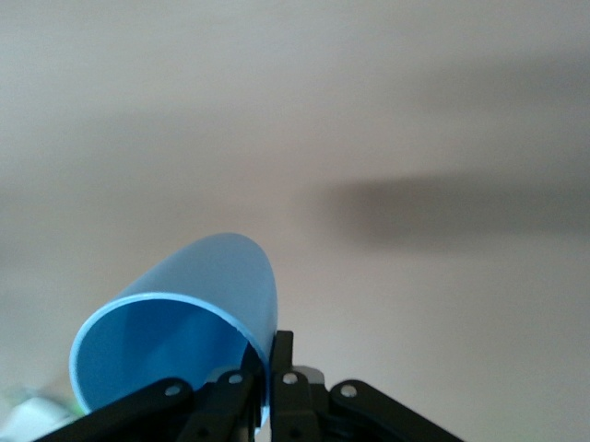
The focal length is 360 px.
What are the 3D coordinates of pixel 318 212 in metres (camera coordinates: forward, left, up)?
(0.360, -0.021, 0.010)

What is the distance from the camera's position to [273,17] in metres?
0.285

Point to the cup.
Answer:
(198, 313)

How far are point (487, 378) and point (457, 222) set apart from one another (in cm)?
20.5

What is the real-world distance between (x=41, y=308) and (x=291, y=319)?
16.81 inches

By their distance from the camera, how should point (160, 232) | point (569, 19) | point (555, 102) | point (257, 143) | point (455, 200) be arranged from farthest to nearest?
point (160, 232) → point (257, 143) → point (455, 200) → point (555, 102) → point (569, 19)

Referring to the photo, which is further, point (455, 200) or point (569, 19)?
point (455, 200)

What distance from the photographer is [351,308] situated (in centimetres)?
40.7

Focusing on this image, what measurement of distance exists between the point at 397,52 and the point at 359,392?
25.2cm

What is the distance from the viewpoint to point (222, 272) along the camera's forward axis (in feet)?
0.518

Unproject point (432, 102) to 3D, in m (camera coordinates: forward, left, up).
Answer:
(0.282, -0.108, 0.095)

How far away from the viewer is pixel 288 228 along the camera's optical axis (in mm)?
379

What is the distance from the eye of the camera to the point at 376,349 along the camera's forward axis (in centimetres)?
42.7

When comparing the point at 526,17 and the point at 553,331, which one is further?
the point at 553,331

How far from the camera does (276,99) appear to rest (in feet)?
1.039

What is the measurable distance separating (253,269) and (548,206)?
0.859ft

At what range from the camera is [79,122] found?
1.278 feet

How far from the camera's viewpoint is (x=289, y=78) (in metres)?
0.304
